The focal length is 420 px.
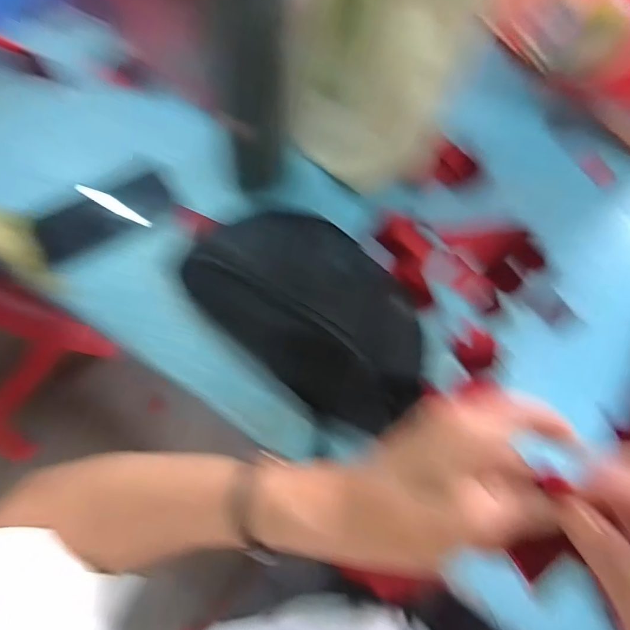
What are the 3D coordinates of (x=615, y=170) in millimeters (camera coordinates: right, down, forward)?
(371, -179, 525)

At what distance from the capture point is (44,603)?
0.214m

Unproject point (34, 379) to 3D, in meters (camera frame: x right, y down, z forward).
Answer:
(-0.645, 0.148, 0.968)

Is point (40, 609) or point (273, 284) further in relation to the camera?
point (273, 284)

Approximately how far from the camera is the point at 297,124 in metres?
0.452

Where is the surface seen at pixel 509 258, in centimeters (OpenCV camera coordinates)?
(21.6, -6.3, 47.1)

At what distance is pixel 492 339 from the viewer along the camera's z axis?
432 millimetres

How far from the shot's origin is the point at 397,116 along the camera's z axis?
0.431 m

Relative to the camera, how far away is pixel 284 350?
15.18 inches

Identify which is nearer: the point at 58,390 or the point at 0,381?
the point at 0,381

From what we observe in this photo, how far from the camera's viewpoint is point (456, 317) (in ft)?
1.446

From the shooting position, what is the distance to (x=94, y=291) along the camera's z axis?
432 mm

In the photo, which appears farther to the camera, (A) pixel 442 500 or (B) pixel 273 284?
(B) pixel 273 284

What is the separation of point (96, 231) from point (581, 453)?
0.479 meters

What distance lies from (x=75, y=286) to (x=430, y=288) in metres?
0.373

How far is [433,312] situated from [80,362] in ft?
3.086

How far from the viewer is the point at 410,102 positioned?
42.2 cm

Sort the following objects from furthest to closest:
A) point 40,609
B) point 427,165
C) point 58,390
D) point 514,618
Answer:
point 58,390 → point 427,165 → point 514,618 → point 40,609

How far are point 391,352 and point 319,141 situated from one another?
0.245m

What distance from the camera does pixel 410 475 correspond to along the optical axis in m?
0.191

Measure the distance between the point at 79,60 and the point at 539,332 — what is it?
66.5cm

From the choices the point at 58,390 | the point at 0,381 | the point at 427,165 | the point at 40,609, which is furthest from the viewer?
the point at 58,390

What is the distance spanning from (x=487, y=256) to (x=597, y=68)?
11.05 inches
